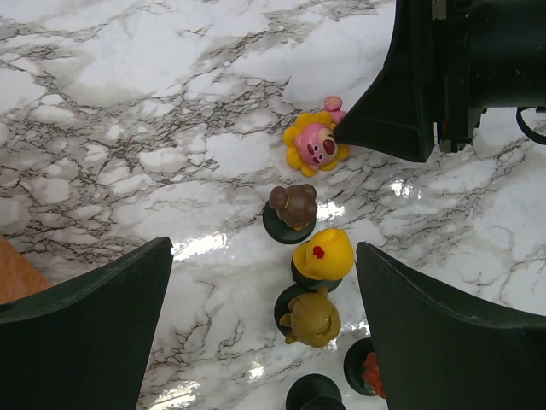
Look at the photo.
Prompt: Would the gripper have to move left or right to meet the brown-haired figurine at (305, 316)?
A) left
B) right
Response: B

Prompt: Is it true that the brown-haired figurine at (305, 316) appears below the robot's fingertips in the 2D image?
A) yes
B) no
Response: A

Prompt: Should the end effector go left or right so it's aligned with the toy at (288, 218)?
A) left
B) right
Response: B

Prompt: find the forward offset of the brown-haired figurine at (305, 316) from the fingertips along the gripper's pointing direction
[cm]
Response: 1.1 cm

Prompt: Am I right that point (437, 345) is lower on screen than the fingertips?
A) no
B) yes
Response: B

